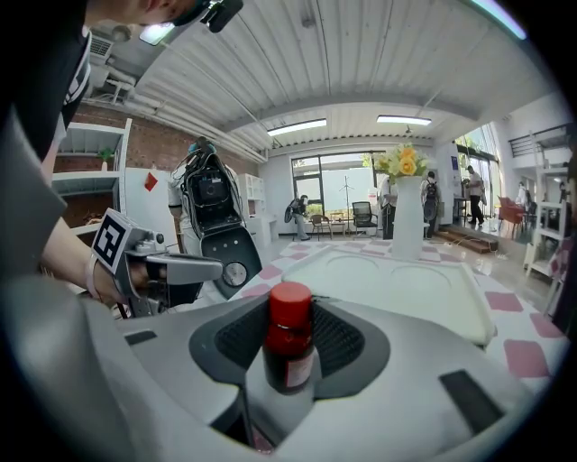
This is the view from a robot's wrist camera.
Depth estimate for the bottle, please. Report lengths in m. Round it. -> 0.1 metres.
